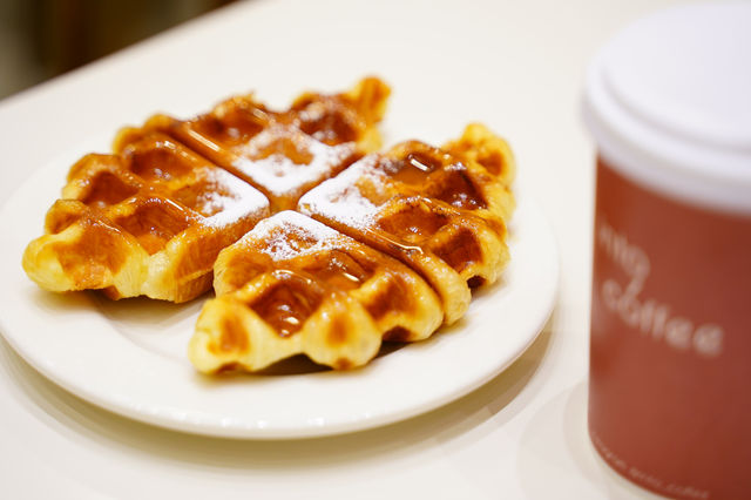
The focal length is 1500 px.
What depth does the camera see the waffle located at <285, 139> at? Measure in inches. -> 19.1
